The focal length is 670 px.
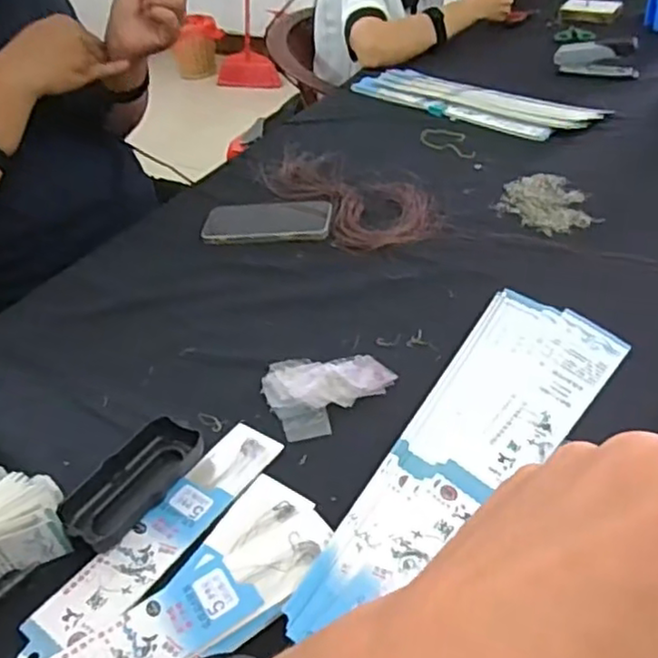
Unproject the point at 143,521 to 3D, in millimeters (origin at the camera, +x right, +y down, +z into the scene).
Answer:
(-133, 139, 478)

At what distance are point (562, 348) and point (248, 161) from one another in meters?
0.54

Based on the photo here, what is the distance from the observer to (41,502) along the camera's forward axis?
1.496ft

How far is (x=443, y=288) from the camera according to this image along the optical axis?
670mm

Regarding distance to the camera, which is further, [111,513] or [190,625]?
[111,513]

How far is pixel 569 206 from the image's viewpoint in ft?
2.58

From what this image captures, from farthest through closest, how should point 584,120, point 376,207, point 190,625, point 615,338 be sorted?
1. point 584,120
2. point 376,207
3. point 615,338
4. point 190,625

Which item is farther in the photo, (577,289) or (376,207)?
(376,207)

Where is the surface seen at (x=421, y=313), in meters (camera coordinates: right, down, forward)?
(0.090, -0.015, 0.645)

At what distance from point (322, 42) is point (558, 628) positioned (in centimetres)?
158.4

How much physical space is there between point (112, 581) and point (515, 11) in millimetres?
1366

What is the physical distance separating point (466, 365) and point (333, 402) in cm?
11.6

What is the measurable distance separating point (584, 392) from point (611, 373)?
0.119 ft

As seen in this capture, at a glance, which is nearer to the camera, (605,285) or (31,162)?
(605,285)

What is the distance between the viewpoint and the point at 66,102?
3.114ft

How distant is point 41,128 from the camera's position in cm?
96.4

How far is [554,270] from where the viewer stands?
642 millimetres

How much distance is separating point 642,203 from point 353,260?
0.35 metres

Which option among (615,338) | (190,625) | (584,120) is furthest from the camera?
(584,120)

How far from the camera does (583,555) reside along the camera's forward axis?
0.16 metres

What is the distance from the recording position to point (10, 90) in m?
0.77

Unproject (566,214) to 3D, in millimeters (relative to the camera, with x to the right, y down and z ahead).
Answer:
(272, -131, 762)

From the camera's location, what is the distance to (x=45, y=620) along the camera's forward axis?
0.43 metres
